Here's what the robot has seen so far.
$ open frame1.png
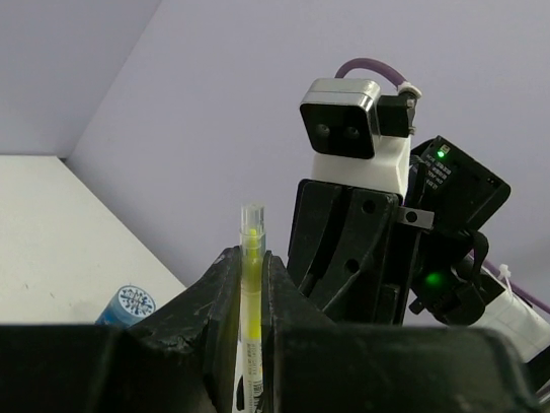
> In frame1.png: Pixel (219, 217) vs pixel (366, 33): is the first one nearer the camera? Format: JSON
{"estimate": false}
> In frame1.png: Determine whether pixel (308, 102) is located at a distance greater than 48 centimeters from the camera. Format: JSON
{"estimate": false}
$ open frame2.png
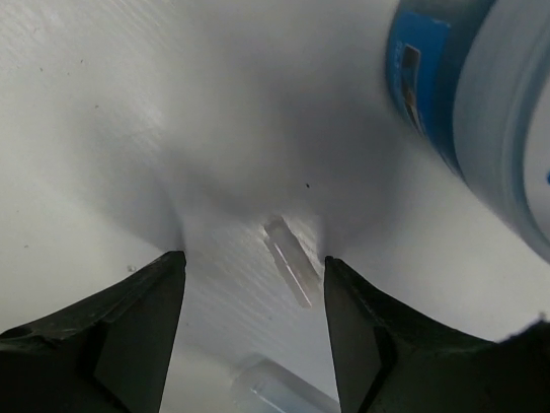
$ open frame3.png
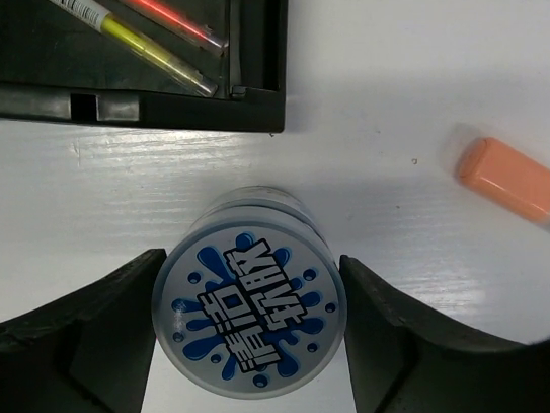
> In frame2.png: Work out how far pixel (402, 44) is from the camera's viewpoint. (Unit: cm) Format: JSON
{"estimate_cm": 10.2}
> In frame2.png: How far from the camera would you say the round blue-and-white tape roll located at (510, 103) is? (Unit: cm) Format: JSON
{"estimate_cm": 5.8}
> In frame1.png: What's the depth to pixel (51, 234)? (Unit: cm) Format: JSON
{"estimate_cm": 66.0}
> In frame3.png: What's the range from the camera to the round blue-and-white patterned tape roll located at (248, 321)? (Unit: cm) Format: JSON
{"estimate_cm": 12.0}
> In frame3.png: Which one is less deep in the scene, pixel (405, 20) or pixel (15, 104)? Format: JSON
{"estimate": "pixel (15, 104)"}
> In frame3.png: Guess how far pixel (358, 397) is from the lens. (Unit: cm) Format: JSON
{"estimate_cm": 11.4}
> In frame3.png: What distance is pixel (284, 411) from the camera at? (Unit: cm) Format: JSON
{"estimate_cm": 21.2}
